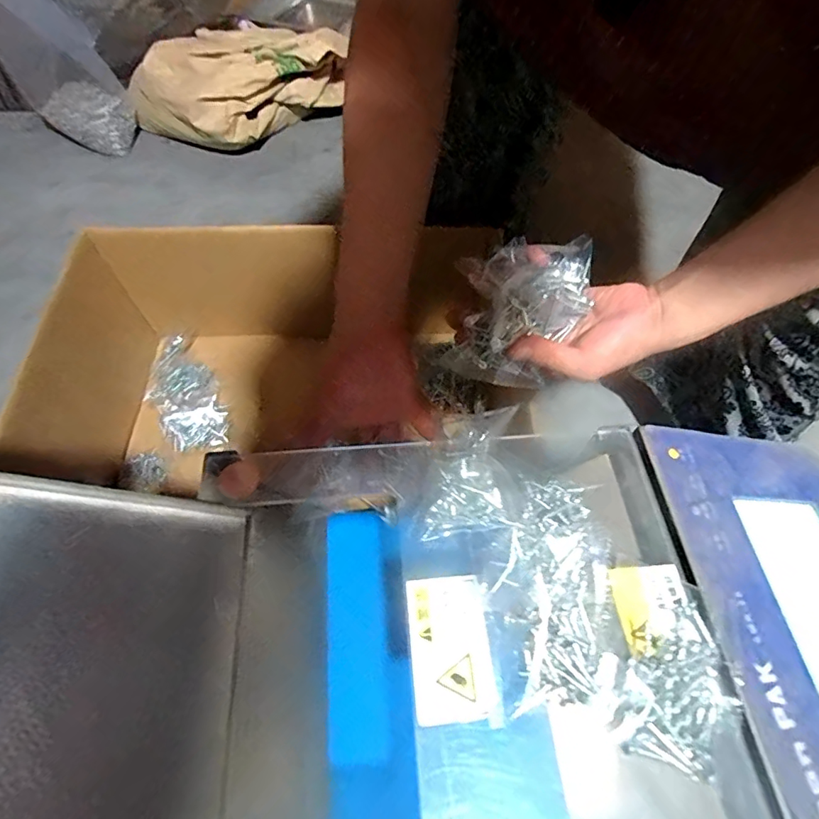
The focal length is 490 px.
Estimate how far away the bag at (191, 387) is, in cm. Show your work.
Edges: (162, 340), (228, 449)
Real span ≈ 19.0 cm
Apparent span = √((228 - 162)² + (449 - 340)²) = 127 px
Distance = focal length × real span / apparent span = 490 × 19.0 / 127 = 73.3 cm
